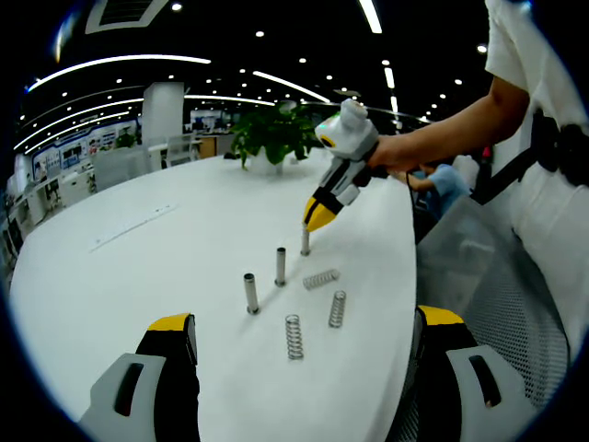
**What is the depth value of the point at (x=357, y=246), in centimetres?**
36.8 centimetres

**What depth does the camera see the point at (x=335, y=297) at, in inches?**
9.6 inches

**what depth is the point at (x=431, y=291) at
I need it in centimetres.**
27.0 centimetres

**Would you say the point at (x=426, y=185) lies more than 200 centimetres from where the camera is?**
no

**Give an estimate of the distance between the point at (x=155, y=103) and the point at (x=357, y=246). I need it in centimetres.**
586.8 centimetres

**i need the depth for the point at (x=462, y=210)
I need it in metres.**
0.284 metres

